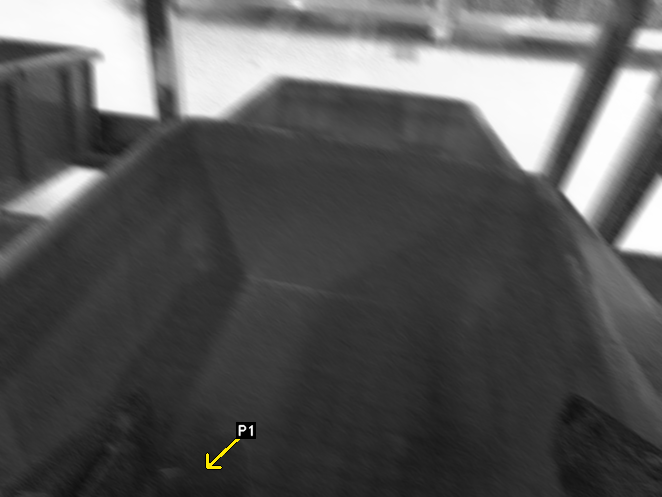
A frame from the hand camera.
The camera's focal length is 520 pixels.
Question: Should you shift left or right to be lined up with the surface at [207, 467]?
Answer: left

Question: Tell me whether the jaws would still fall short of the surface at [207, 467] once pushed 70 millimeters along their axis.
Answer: Yes

